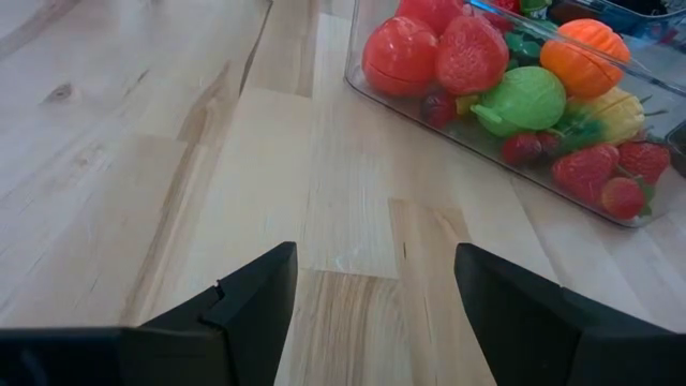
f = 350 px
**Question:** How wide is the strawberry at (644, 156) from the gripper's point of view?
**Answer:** 3.0 centimetres

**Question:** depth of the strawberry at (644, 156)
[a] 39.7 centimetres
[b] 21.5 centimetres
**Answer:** b

